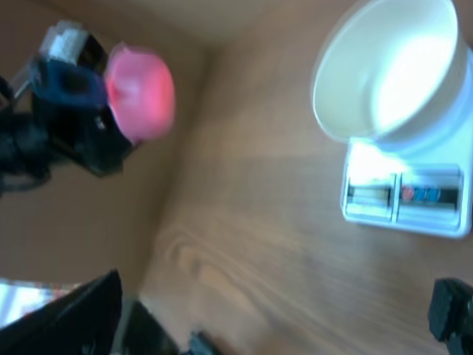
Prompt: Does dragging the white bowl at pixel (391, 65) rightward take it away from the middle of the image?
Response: Yes.

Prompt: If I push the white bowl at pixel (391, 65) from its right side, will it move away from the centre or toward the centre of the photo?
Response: Toward the centre.

